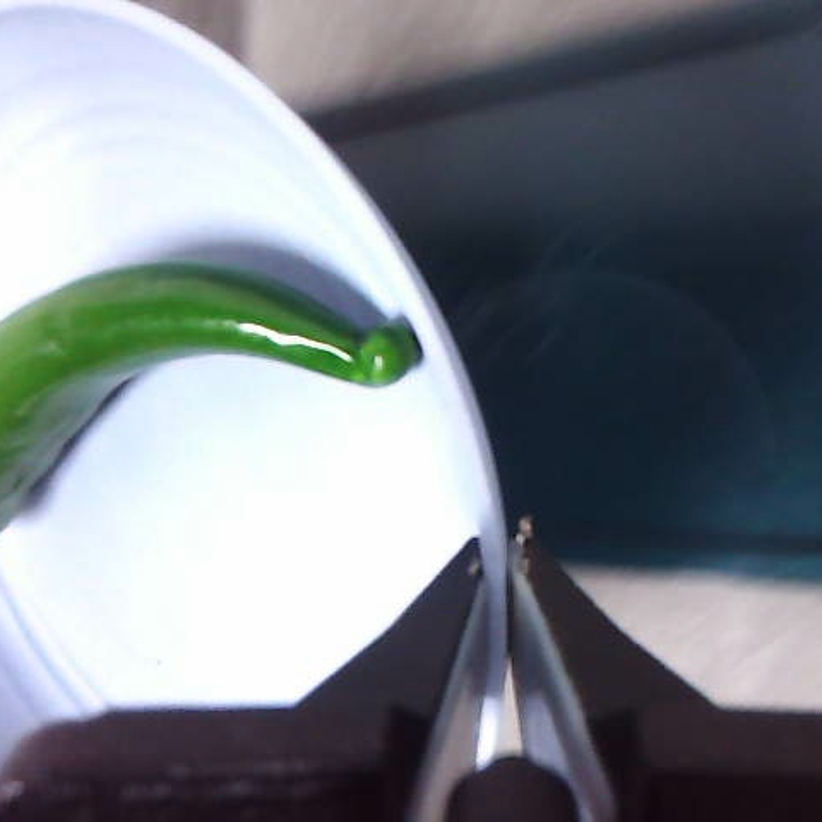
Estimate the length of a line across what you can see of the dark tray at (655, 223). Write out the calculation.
True size ≈ 16.4 cm
Edge pixels: (613, 39), (618, 561)
Apparent size = √((618 − 613)² + (561 − 39)²) = 522 px
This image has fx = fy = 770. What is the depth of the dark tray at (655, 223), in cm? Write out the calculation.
Distance = focal length × true size ÷ apparent size = 770 × 16.4 ÷ 522 = 24.2 cm
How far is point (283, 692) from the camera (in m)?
0.18
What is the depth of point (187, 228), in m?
0.16
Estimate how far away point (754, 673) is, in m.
0.22
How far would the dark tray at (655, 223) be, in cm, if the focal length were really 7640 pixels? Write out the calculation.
Distance = focal length × true size ÷ apparent size = 7640 × 16.4 ÷ 522 = 240.0 cm
